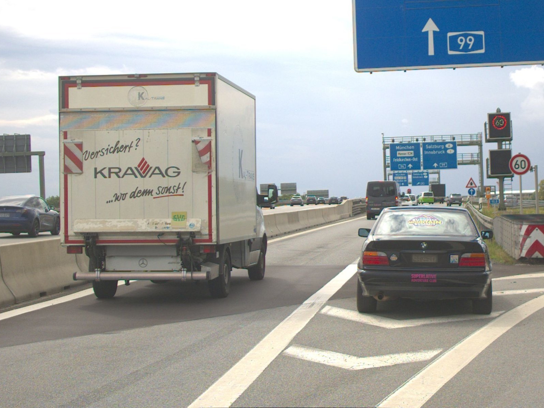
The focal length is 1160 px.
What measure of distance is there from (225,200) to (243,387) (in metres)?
6.56

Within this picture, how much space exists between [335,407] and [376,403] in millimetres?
343

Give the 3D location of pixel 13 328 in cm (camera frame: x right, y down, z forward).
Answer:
(-295, 141, 1333)

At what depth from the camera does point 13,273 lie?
54.0ft

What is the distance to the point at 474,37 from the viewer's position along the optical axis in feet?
110

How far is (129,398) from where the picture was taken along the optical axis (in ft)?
28.9

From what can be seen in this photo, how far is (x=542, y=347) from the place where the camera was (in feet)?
37.6

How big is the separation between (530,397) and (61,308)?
8.36 metres

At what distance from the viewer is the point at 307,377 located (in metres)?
9.76

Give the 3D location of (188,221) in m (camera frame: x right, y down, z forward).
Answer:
(-1.07, 0.22, 14.93)

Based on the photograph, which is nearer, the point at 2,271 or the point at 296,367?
the point at 296,367

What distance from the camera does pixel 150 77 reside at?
1511 cm

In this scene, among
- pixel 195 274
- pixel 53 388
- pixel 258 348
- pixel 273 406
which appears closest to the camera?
pixel 273 406

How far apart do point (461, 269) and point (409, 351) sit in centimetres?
249

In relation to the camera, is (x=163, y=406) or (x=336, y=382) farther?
(x=336, y=382)

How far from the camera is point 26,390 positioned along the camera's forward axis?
918 cm

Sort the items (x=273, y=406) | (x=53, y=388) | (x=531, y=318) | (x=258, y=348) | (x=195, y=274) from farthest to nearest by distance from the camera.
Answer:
(x=195, y=274) → (x=531, y=318) → (x=258, y=348) → (x=53, y=388) → (x=273, y=406)

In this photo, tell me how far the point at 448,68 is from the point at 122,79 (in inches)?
787

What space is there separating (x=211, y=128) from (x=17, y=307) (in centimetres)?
379

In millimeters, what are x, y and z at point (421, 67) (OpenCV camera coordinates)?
(4329, -3918, 33705)

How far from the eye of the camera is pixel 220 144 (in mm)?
15161

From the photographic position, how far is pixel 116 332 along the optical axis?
1291 cm

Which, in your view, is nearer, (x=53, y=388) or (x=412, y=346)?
(x=53, y=388)
